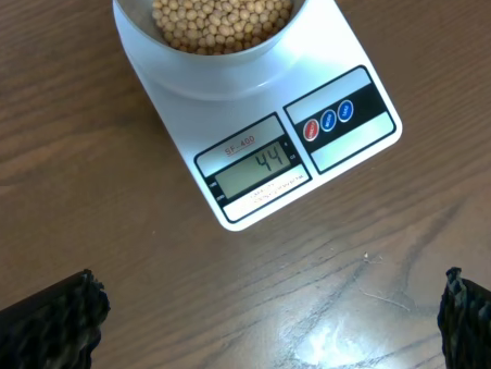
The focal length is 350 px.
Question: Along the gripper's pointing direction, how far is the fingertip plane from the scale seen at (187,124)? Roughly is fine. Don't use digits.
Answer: seven inches

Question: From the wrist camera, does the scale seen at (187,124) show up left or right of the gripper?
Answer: left

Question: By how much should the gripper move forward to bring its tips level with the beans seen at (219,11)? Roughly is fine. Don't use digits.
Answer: seven inches

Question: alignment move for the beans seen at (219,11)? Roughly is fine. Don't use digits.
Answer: left one inch and up three inches

